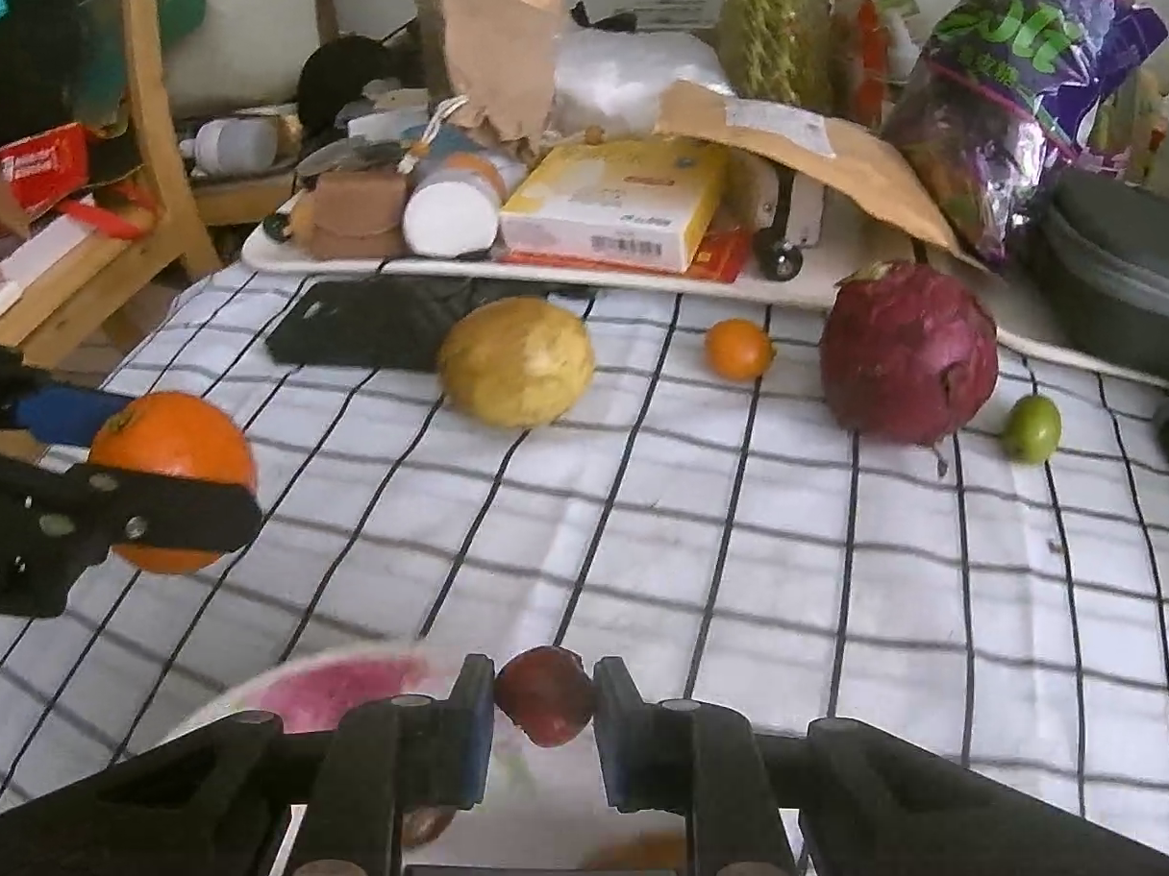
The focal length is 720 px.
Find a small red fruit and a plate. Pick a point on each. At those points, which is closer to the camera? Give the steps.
Small red fruit: pixel (547, 694), depth ≈ 13.5 cm
Plate: pixel (324, 687), depth ≈ 20.5 cm
Depths: 13.5 < 20.5
Closer: small red fruit
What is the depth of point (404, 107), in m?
0.577
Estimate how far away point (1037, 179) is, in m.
0.289
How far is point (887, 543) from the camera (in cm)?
24.5
